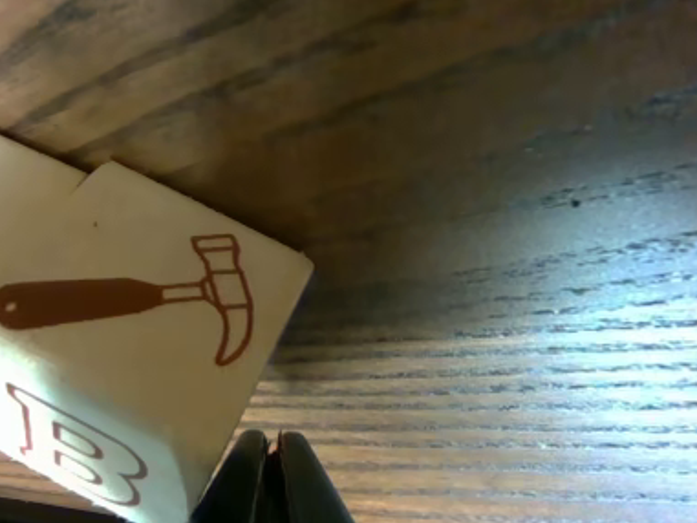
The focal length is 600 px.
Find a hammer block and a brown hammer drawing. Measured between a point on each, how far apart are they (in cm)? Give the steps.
Hammer block: pixel (114, 333), depth: about 6.5 cm
Brown hammer drawing: pixel (37, 304), depth: about 6.6 cm
Difference in the image plane: about 0.9 cm
Depth difference = 6.6 - 6.5 = 0.1 cm
Distance = sqrt(difference in the image plane^2 + depth difference^2) = sqrt(0.9^2 + 0.1^2) = 0.9 cm
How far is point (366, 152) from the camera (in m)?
0.065
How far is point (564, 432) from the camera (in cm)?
8.7
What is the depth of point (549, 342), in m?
0.075
